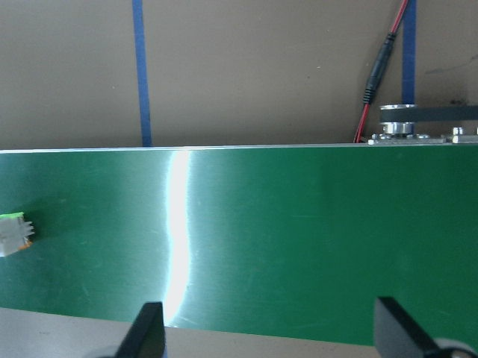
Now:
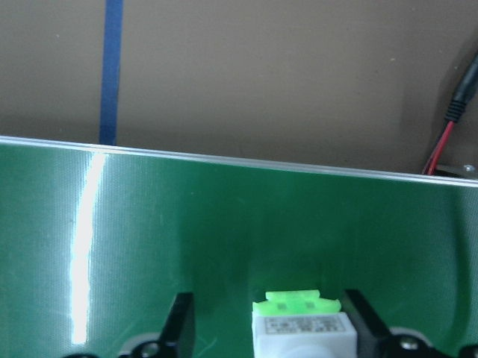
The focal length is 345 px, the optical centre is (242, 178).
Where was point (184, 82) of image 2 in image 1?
[186, 103]
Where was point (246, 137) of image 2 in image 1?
[228, 133]
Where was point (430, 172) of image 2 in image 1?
[357, 141]
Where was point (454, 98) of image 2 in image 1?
[367, 87]
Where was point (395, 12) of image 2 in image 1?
[316, 34]
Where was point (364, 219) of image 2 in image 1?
[275, 173]
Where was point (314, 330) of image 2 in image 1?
moved
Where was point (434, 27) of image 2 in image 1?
[346, 40]
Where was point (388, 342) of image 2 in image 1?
on the gripper
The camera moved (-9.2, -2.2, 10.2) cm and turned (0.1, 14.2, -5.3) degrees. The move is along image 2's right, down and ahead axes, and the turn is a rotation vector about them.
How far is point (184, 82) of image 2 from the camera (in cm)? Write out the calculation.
Same point in image 1: (186, 103)
Lens distortion: small
With the camera's turn undone = (186, 103) rotated by (-0.1, -14.2, 5.3) degrees = (101, 89)
Parallax in x = 101 - 184 = -83 px
Pixels from centre = 101 - 242 = -141 px
Depth = (focal length · move right - pixels from centre · move ahead) / parallax = (345 · (-9.2) - (-141) · 10.2) / (-83) = (-3174 - (-1438.2)) / (-83) = -1735.8 / (-83) = 20.9 cm
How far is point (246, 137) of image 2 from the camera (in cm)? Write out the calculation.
Same point in image 1: (228, 133)
Lens distortion: small
With the camera's turn undone = (228, 133) rotated by (-0.1, -14.2, 5.3) degrees = (144, 127)
Parallax in x = 144 - 246 = -102 px
Pixels from centre = 144 - 242 = -98 px
Depth = (focal length · move right - pixels from centre · move ahead) / parallax = (345 · (-9.2) - (-98) · 10.2) / (-102) = (-3174 - (-999.6)) / (-102) = -2174.4 / (-102) = 21.3 cm
